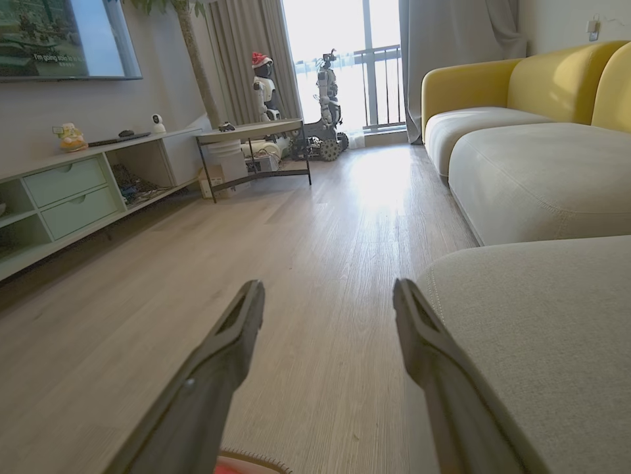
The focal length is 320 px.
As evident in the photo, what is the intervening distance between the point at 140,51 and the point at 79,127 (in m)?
0.895

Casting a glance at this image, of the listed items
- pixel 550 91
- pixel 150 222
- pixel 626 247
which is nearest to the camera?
pixel 626 247

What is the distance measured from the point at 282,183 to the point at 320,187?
43.3cm

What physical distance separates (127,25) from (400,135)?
2.626 m

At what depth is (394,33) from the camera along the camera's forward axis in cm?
337.5

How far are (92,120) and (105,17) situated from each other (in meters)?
0.714

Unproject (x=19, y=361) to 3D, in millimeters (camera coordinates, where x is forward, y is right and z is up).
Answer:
(990, -899, -377)

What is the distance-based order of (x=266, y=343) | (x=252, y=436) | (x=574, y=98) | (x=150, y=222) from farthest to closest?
(x=150, y=222), (x=574, y=98), (x=266, y=343), (x=252, y=436)

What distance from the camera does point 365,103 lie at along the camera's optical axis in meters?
3.722

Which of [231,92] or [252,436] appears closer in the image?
[252,436]

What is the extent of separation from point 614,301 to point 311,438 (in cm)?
53.2

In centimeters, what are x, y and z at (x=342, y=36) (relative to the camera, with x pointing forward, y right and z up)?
(343.8, 28.9, 212.5)

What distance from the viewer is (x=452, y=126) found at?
172.6 centimetres

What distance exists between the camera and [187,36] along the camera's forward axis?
8.463 ft

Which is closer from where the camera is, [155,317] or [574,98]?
[155,317]

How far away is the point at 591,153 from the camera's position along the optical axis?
2.716 ft

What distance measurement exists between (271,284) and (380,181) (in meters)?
1.317

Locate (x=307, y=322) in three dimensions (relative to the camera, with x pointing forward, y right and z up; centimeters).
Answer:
(93.4, -2.2, -24.4)

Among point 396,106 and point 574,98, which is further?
point 396,106

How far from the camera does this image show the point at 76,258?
5.771 ft

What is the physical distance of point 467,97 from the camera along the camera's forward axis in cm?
251.7

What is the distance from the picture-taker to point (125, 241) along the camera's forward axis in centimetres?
188.2

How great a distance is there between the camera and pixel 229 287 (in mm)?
1196
